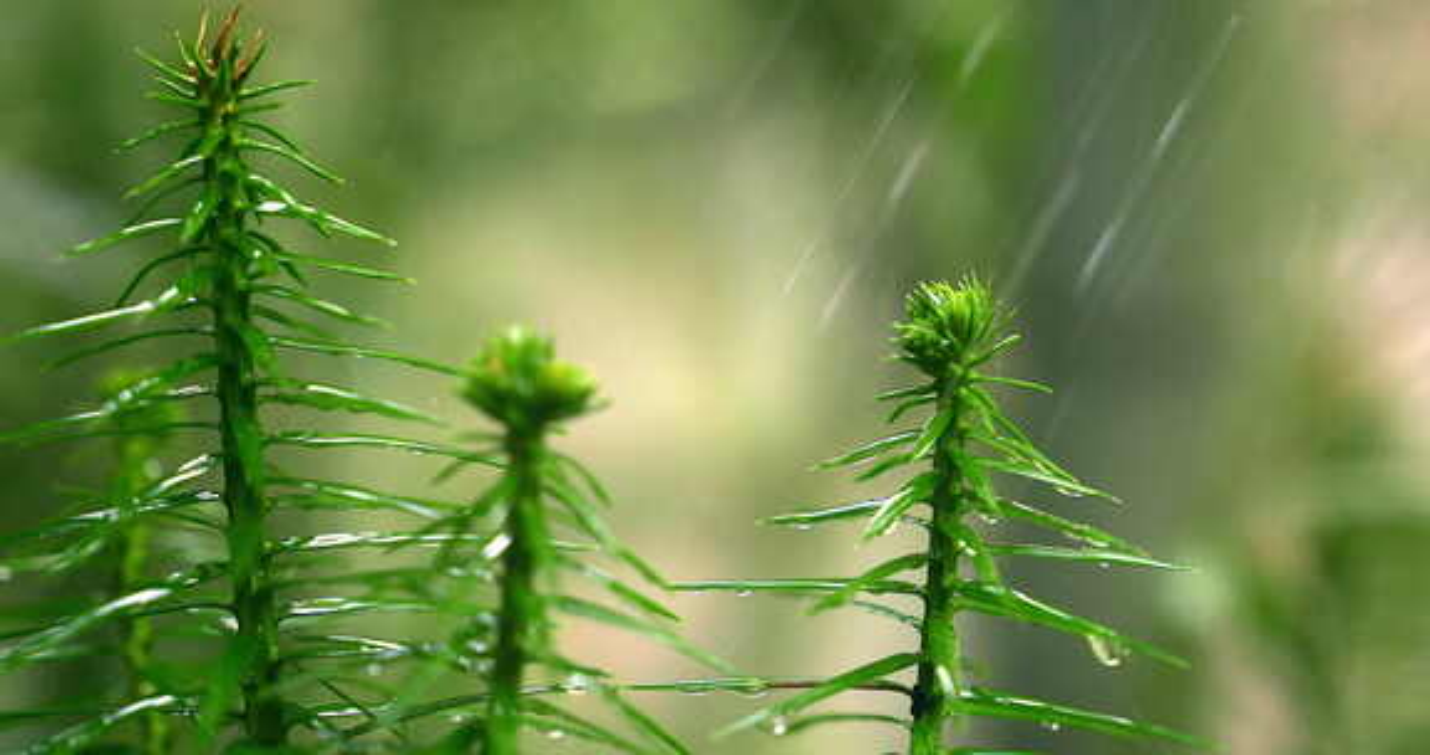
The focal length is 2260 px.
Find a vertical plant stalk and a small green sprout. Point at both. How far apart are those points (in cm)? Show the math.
Vertical plant stalk: pixel (237, 388), depth ≈ 13.4 cm
Small green sprout: pixel (527, 383), depth ≈ 11.5 cm
Difference across the image ≈ 1.9 cm
Depth difference = 13.4 - 11.5 = 1.9 cm
Straight-line distance = √(difference across the image² + depth difference²) = √(1.9² + 1.9²) = 2.7 cm
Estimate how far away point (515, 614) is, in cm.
11.7
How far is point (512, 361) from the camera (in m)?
0.12
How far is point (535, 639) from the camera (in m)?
0.12
